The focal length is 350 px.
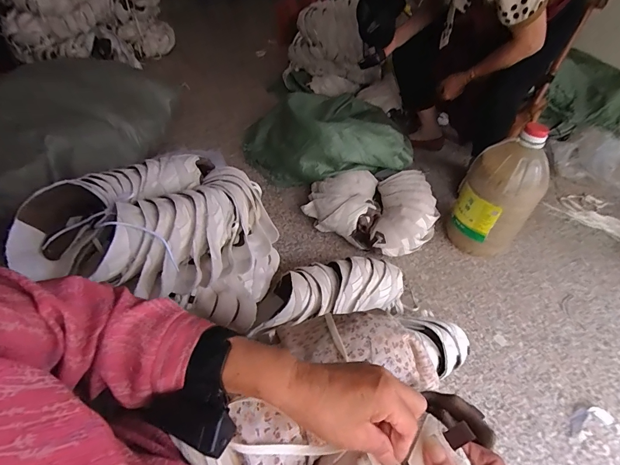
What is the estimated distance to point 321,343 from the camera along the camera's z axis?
15.98 inches

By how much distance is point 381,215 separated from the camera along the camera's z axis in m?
1.099

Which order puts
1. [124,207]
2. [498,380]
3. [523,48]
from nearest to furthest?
1. [124,207]
2. [498,380]
3. [523,48]

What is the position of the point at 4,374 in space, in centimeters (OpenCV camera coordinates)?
(-17.8, 8.3, 20.6)

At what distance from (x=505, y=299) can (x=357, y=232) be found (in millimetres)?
471

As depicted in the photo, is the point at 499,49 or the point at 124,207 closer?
the point at 124,207

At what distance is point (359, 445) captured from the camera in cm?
28.7

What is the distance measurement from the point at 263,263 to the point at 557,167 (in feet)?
4.551

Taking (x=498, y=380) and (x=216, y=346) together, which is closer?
(x=216, y=346)

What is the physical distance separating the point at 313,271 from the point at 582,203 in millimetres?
1172

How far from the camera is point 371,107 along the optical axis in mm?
1513

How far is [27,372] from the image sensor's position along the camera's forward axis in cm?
21.8

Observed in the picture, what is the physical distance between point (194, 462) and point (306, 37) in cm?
167.9

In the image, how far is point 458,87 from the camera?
1.167 m

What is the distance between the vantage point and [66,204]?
670 mm

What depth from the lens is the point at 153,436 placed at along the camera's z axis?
35.0 centimetres

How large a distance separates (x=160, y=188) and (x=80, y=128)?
47.9 centimetres

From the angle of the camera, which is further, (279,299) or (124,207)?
(279,299)

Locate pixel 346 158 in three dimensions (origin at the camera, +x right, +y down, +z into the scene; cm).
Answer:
(11.7, -23.8, 113.3)

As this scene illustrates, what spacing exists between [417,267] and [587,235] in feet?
2.241

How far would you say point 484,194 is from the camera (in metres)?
1.009

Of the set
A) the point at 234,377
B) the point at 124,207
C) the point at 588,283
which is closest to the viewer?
the point at 234,377

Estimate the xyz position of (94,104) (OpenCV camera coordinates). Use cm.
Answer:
(-65.9, -39.1, 108.7)
